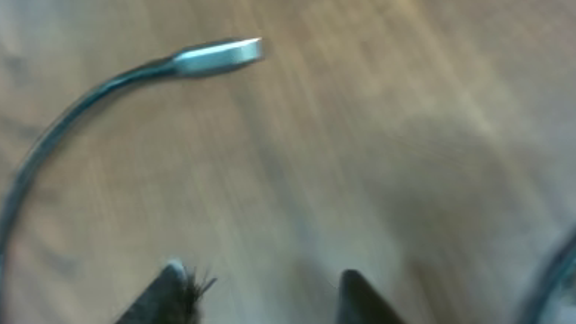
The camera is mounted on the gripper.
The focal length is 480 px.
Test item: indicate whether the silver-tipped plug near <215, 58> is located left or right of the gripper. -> Left
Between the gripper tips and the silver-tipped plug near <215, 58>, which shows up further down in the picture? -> The gripper tips
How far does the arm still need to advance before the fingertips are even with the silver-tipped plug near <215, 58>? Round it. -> Approx. 10 centimetres
